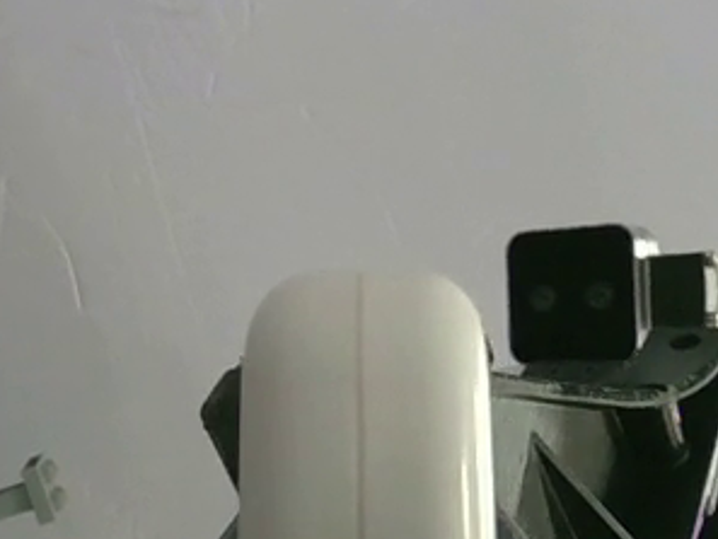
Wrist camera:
Input: From where this photo was taken, how far away is the remote control at [363, 433], in millimeters?
Output: 77 mm from the camera.
Input: What distance separates the surface at [262, 151] from the camera, in millimeters?
Output: 705 mm from the camera.
Input: From where the camera is, is the surface at [622, 438] the more distant one compared to the surface at [402, 71]?
Output: No.
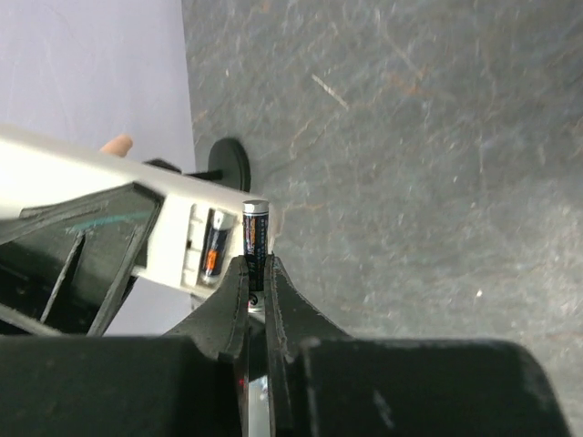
Input: From where this photo was taken, how far away is the tiny dark cylindrical battery at [257, 232], in millimeters?
Output: 135 mm from the camera.
Input: What distance separates the surface at [536, 273] from the camera, in millimeters?
Output: 300 mm from the camera.
Input: From where the camera is, is the surface at [370, 265] the more distant one compared to the surface at [315, 271]?
Output: No.
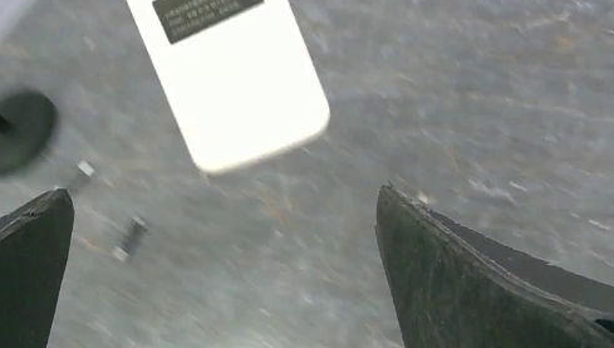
Input: From where this photo was taken, how far away is the surface at [163, 250], in millimeters?
Output: 501 mm from the camera.
Input: What distance separates the remote control at [231, 24] from the camera, in millimeters?
Output: 187 mm from the camera.
Input: From where the camera is, is the surface at [254, 143] the more distant one compared to the surface at [398, 92]?
Output: No.
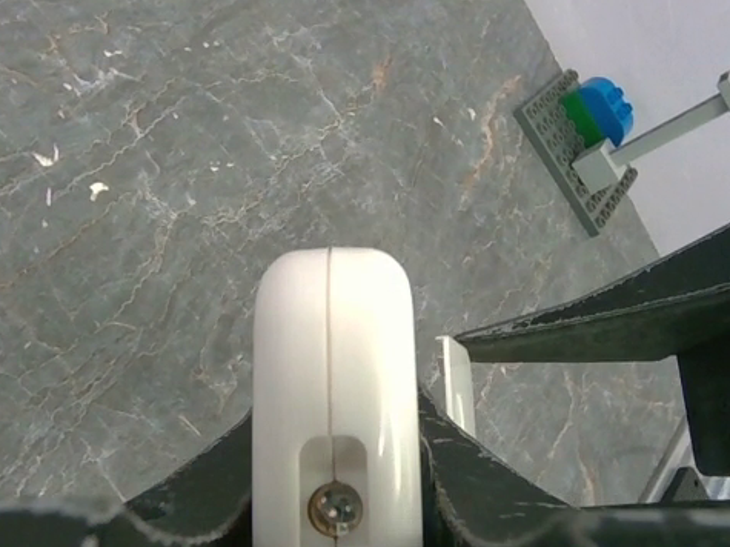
Input: From where this photo was taken, how far away is the white remote control at [335, 375], in millimeters?
Output: 63 mm from the camera.
Input: What distance separates the surface at [495, 248] from the camera, in millimeters?
Output: 487 mm from the camera.
Input: From where the camera is, is the surface at [189, 474] the more distant one compared to the surface at [260, 165]?
Output: No.
